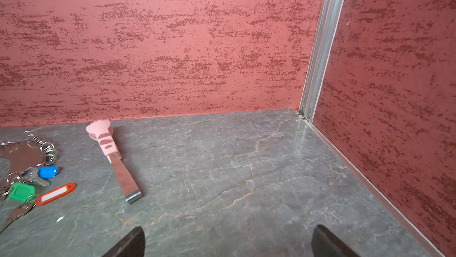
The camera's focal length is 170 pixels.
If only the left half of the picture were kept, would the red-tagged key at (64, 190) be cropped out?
no

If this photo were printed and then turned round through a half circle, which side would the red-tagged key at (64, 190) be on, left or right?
right

